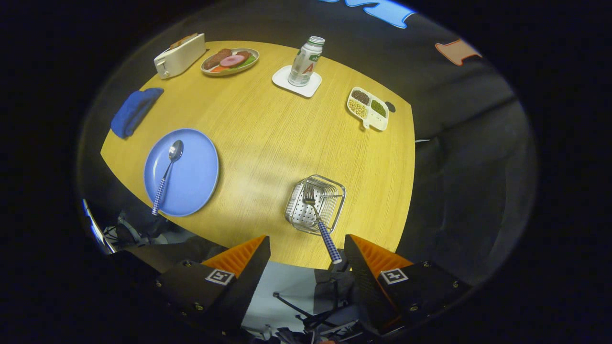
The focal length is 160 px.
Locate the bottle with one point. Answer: x=306, y=61
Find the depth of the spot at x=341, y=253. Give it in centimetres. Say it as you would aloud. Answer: thirty-two centimetres
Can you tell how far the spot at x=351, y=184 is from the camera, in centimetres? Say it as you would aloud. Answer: thirty-seven centimetres
